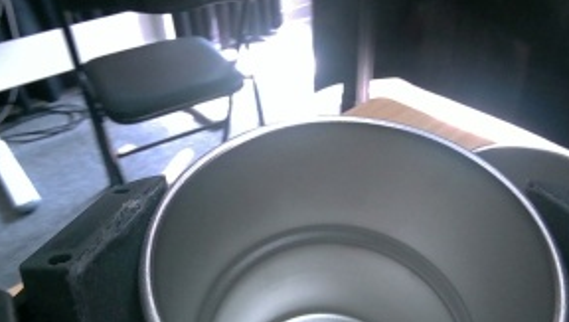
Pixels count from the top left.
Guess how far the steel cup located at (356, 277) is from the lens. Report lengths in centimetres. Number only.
13.0
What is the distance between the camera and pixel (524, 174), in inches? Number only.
9.5
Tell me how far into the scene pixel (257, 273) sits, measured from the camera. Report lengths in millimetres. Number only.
121
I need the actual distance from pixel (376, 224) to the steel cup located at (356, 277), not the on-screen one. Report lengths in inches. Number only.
0.7
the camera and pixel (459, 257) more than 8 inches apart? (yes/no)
No.
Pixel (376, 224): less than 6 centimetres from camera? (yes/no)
No.
